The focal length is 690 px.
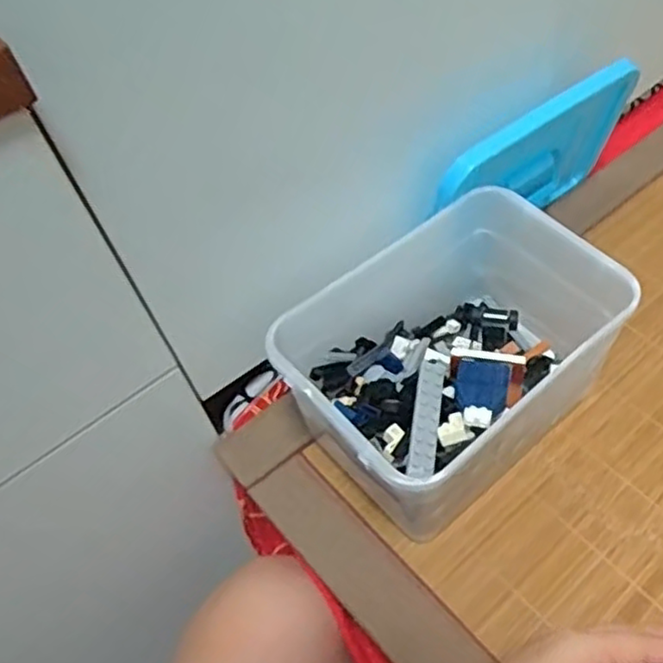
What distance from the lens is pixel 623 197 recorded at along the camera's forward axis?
25.51 inches

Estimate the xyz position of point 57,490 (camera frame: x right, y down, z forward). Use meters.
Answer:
(-0.170, 0.102, 0.474)

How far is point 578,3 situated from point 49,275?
44.7 centimetres

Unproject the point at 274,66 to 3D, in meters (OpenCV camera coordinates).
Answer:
(-0.030, -0.151, 0.411)

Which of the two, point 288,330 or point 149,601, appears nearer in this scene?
point 288,330

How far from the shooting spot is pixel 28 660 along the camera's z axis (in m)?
0.520

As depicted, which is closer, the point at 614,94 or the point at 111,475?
the point at 111,475

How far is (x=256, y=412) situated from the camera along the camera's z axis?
554 millimetres

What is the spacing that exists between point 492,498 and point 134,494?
0.832 feet

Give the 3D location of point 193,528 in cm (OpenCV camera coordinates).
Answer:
(-10.3, 15.4, 55.4)

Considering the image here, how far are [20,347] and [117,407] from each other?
7.3cm

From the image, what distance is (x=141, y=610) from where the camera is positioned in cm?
55.6

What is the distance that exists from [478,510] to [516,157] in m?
0.277

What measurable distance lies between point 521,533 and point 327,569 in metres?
0.136

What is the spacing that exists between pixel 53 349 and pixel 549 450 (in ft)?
1.099

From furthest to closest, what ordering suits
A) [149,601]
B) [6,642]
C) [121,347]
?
[149,601] > [6,642] > [121,347]

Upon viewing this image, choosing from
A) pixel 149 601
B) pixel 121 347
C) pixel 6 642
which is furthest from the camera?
pixel 149 601

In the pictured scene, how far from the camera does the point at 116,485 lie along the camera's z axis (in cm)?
50.1

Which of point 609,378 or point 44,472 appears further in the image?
point 609,378

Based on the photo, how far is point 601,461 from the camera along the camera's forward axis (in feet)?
1.578

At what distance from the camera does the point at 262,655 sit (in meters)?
0.468

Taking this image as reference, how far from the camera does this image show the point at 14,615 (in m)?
0.500

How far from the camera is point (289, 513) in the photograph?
50.1 centimetres
